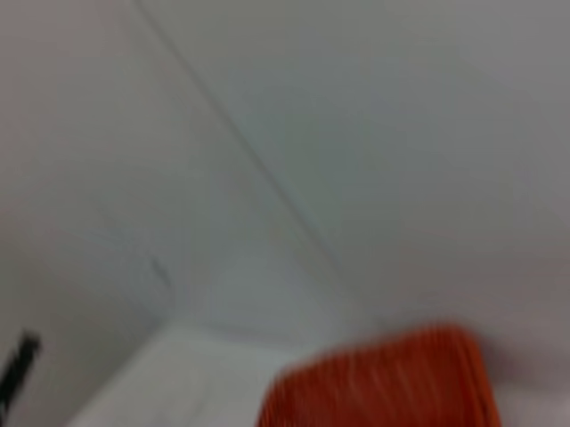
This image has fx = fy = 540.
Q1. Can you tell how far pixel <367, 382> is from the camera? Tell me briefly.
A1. I'd estimate 48.6 centimeters.

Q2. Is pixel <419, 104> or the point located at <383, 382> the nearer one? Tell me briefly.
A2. Pixel <419, 104> is closest.

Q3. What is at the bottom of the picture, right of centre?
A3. It is a red-orange object with a ridged or striped look and a rounded corner, though exactly what it is isn't clear.

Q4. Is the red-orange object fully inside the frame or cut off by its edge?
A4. It is cut off by the bottom edge of the frame.

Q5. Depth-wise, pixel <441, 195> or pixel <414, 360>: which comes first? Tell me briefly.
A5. Pixel <441, 195> is the nearer one.

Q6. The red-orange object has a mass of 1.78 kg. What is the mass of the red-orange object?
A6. The red-orange object has a mass of 1.78 kg.

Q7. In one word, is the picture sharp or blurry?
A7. Blurry

